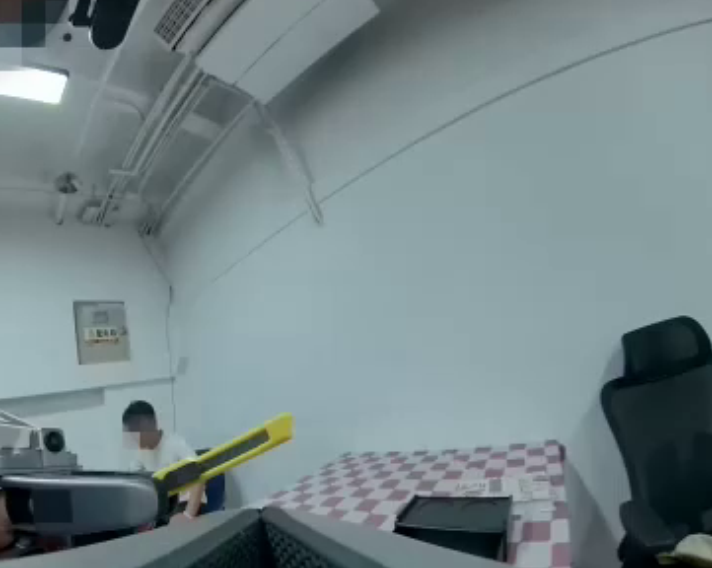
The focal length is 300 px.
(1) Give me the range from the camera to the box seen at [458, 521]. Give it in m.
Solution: Approx. 0.51 m
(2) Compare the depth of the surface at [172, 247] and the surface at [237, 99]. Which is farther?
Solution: The surface at [172, 247]
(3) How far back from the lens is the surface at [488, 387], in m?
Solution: Approx. 1.18 m
